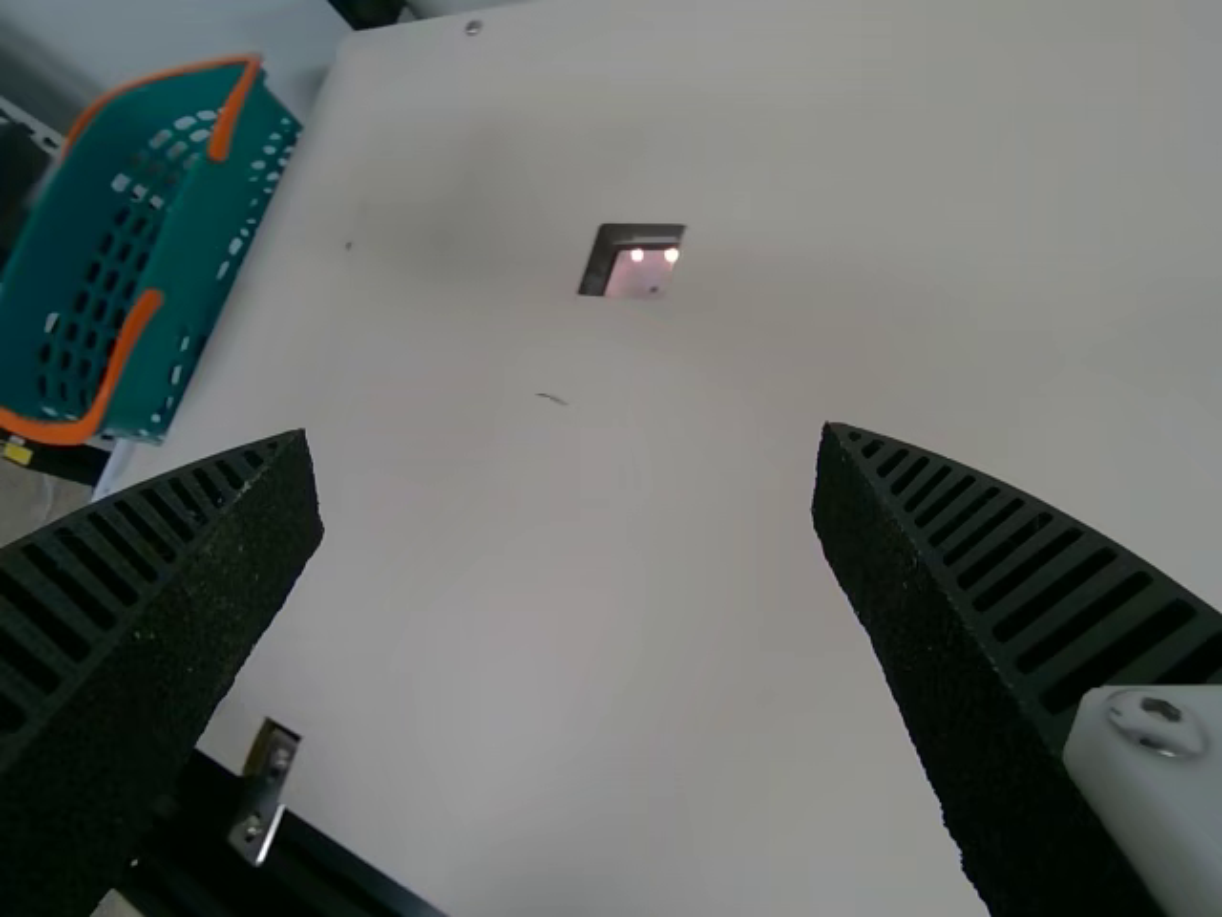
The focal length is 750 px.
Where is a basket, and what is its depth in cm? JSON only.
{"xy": [214, 268], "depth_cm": 64.5}
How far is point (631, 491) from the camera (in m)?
0.412
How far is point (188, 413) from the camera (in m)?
0.629
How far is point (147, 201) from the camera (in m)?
0.814
